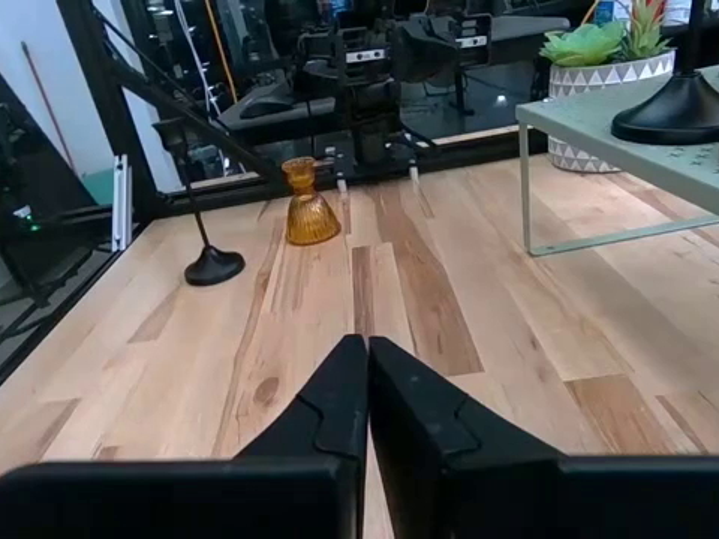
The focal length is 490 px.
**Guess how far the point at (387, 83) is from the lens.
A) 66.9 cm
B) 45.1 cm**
A) 66.9 cm

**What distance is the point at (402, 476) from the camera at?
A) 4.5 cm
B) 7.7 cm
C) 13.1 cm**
B) 7.7 cm

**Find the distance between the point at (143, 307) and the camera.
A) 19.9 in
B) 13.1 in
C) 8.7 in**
A) 19.9 in

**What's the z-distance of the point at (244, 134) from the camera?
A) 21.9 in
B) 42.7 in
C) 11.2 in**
B) 42.7 in

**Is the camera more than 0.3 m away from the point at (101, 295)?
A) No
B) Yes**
B) Yes

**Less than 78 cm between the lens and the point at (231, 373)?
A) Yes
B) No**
A) Yes

